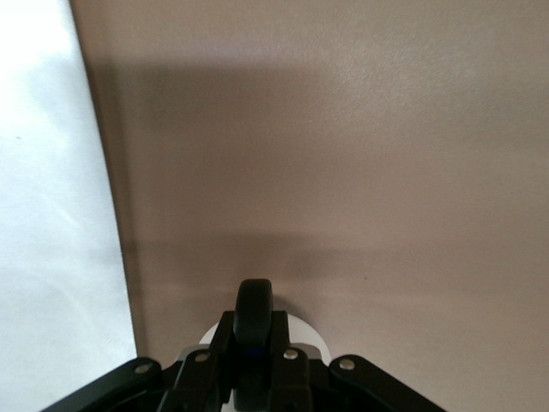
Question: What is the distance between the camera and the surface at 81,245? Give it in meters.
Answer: 0.204 meters

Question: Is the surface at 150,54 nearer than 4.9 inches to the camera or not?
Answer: no

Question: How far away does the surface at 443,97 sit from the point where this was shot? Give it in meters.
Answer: 0.173 meters

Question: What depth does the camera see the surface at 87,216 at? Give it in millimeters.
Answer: 198 millimeters

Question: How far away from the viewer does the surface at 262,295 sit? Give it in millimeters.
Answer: 155 millimeters

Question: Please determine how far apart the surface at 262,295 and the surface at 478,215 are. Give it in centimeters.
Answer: 13.7 centimeters

